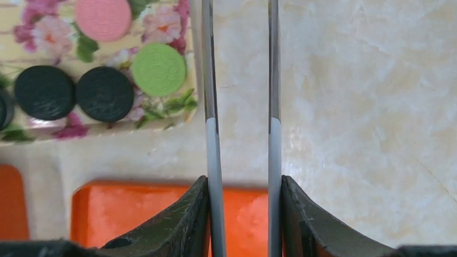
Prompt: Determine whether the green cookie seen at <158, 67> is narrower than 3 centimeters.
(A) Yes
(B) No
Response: B

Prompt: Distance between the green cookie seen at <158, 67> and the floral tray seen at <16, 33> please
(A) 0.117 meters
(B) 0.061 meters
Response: A

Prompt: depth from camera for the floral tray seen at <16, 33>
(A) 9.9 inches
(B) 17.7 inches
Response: A

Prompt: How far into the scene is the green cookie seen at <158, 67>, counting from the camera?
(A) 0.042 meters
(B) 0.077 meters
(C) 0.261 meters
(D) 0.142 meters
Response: C

